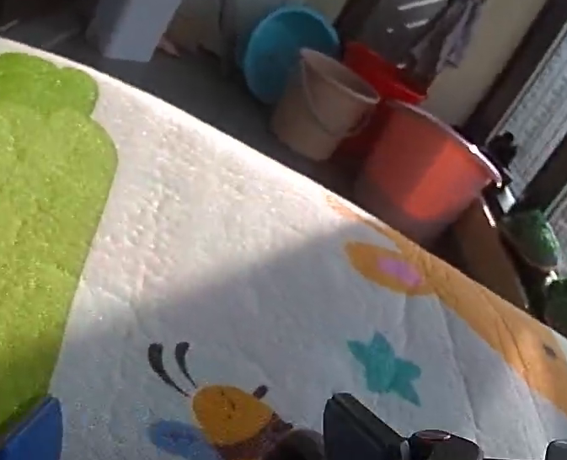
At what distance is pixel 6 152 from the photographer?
26.6 cm

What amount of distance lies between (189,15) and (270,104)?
0.439 metres

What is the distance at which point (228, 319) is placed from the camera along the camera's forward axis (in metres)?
0.262

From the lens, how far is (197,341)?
9.53 inches

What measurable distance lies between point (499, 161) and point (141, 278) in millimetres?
2000

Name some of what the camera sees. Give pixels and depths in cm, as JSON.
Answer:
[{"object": "mat", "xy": [232, 253], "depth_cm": 30.1}]

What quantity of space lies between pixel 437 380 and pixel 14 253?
0.213 metres

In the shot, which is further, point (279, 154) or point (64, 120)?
point (279, 154)

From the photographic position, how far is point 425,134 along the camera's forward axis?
1.735m

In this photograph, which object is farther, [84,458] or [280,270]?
[280,270]

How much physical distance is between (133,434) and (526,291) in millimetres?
1447

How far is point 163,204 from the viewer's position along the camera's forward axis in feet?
0.989

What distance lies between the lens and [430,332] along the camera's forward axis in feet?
1.123

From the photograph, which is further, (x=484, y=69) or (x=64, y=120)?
(x=484, y=69)

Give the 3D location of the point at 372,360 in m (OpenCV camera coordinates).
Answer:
(0.043, 0.061, 0.296)

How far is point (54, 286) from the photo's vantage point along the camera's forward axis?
221 millimetres

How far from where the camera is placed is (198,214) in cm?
31.0

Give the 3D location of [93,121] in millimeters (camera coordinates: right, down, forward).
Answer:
(-101, -59, 327)
